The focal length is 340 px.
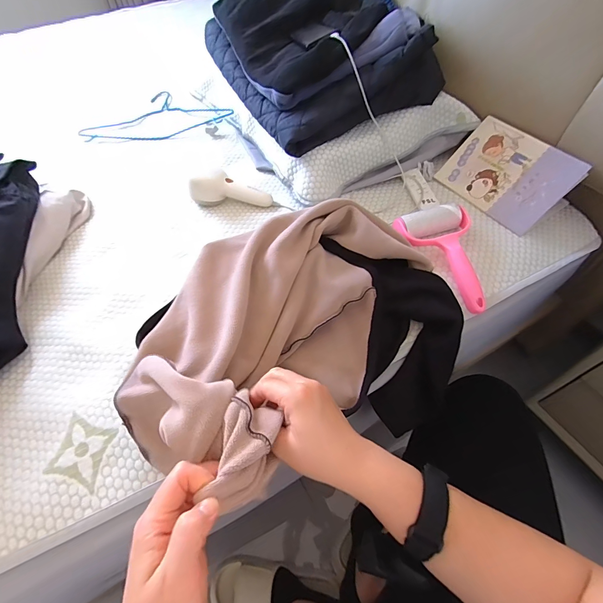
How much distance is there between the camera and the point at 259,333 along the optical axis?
429 mm

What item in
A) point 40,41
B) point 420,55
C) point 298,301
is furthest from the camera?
point 40,41

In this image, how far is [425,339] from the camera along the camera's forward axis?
0.483 m

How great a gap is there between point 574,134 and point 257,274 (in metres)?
0.662

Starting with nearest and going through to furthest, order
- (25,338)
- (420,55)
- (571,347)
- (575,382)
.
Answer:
(25,338) < (420,55) < (575,382) < (571,347)

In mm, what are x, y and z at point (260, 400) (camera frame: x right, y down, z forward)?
(-40, 98, 332)

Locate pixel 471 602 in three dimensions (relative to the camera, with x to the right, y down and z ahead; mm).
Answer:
(140, 248, 277)

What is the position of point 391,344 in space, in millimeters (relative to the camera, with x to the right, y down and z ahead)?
(124, 59, 464)

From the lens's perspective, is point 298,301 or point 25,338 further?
point 25,338

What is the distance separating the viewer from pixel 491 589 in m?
0.262

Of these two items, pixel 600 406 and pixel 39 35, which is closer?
pixel 600 406

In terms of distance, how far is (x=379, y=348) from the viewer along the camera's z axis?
0.457 m

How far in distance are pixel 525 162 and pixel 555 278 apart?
208 mm

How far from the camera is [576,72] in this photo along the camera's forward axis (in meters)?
0.510

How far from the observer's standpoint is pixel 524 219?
57.8 cm

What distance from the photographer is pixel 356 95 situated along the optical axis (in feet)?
1.886

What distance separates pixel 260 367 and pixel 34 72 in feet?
4.162

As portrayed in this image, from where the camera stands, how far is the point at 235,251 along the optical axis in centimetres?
48.2

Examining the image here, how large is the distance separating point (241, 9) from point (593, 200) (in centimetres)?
81.2

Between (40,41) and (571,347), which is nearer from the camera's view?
(571,347)

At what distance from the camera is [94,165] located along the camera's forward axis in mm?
755

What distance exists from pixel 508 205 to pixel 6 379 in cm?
83.0

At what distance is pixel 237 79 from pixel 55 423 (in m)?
0.703
